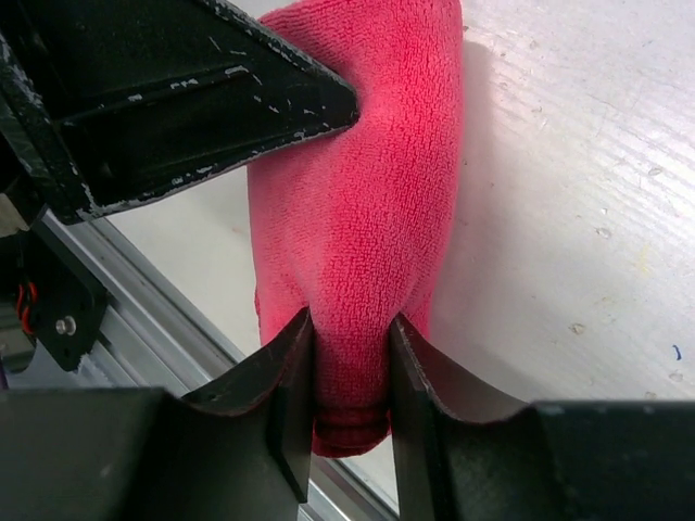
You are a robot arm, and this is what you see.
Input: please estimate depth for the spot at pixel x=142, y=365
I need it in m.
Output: Approximately 0.27 m.
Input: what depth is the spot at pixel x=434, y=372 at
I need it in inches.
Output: That's 3 in.
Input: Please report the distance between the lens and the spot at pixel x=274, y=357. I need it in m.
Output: It's roughly 0.10 m from the lens.
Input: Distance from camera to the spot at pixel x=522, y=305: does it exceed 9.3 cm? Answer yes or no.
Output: yes
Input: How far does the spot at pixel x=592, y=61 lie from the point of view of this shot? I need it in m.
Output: I'd estimate 0.15 m.
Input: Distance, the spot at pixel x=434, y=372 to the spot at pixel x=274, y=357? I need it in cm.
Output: Looks like 4 cm.
